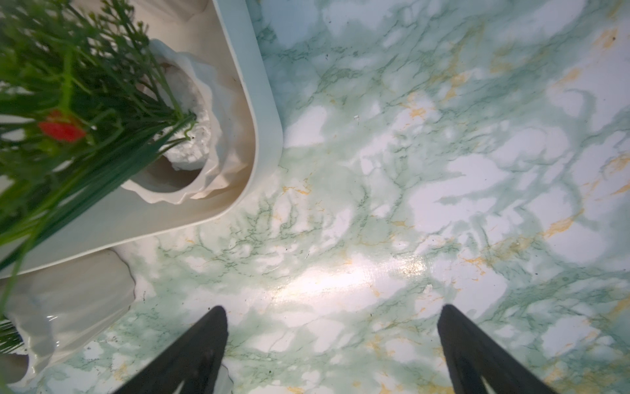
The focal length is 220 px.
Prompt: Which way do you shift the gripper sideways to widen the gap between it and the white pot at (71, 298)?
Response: right

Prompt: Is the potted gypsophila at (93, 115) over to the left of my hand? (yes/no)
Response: yes

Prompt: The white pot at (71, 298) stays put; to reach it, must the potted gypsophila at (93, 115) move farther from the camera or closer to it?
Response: farther

